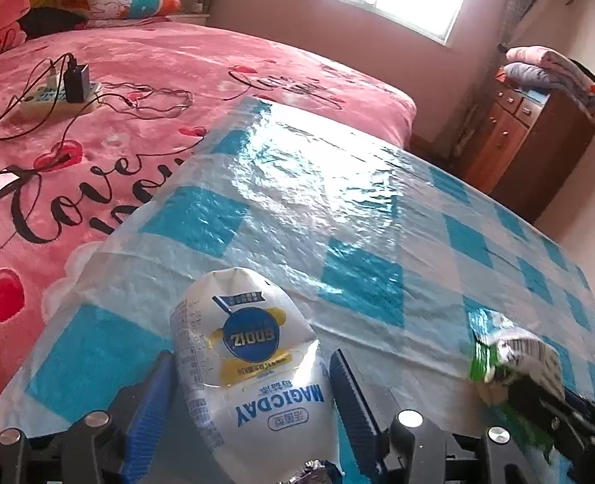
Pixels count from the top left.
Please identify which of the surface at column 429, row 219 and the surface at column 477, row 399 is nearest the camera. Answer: surface at column 477, row 399
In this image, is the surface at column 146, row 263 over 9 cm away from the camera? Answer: yes
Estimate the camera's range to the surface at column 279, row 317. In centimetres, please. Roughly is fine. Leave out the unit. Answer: 12
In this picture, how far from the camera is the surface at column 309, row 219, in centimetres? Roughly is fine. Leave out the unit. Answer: 22
